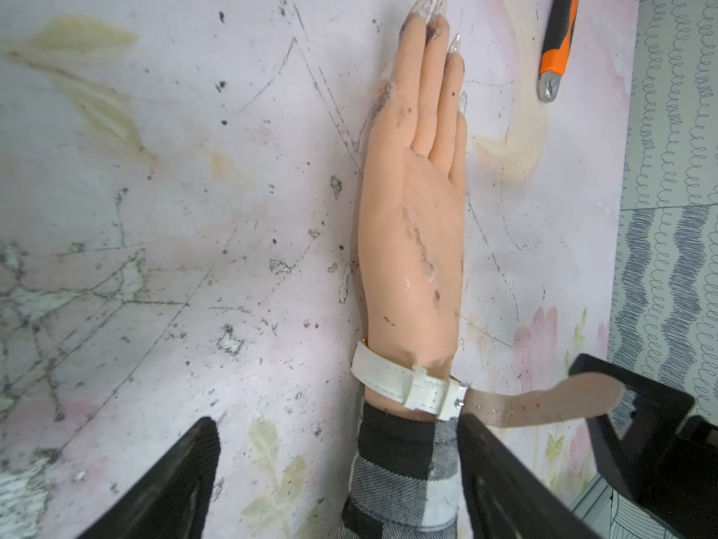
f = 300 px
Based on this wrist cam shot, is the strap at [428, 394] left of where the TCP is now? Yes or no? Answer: No.
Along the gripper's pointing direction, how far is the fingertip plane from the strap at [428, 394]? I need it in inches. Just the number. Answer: 1.5
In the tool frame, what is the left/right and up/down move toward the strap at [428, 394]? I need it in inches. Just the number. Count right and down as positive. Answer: 1.7, 1.0
